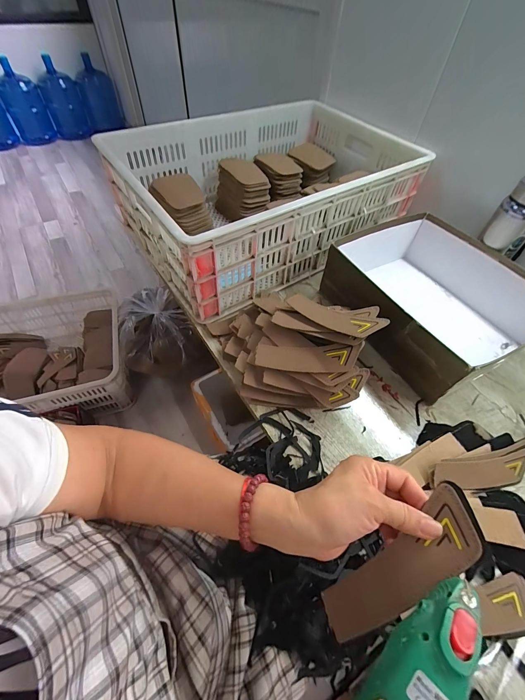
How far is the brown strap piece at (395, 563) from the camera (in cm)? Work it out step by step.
Opposite edges: (336, 637), (472, 510)
Real size ≈ 14.9 cm
Size in pixels = √((472 - 336)² + (637 - 510)²) = 186 px
Focal length ≈ 290 px
Depth = focal length × real size / size in pixels = 290 × 14.9 / 186 = 23.2 cm
